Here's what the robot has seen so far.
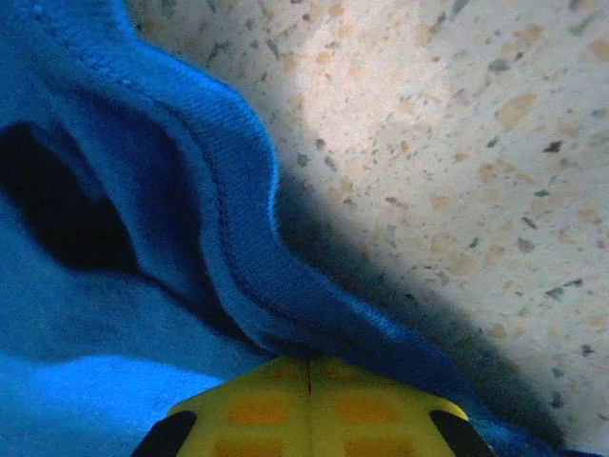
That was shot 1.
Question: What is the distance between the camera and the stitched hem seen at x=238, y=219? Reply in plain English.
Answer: 0.071m, roughly.

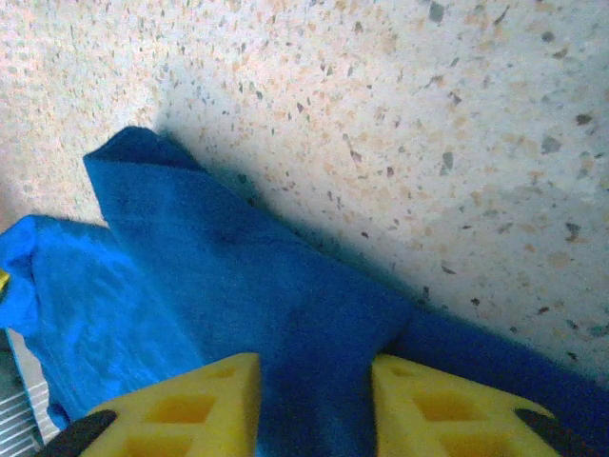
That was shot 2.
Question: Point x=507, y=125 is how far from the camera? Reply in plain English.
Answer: 0.075m from the camera.

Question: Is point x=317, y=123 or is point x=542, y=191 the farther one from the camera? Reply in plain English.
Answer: Looks like point x=317, y=123.

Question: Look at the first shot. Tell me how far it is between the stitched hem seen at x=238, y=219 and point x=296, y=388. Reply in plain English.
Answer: Close to 0.034m.

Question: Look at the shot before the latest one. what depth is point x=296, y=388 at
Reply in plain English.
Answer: It's 0.072m away.

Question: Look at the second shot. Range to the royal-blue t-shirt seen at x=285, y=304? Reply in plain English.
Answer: Around 0.095m.

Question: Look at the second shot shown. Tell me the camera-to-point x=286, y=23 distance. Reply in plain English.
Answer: Depth: 0.103m.

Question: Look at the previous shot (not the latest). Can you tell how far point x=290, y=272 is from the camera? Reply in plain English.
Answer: 0.074m.

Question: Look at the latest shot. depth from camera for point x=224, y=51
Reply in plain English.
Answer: It's 0.121m away.

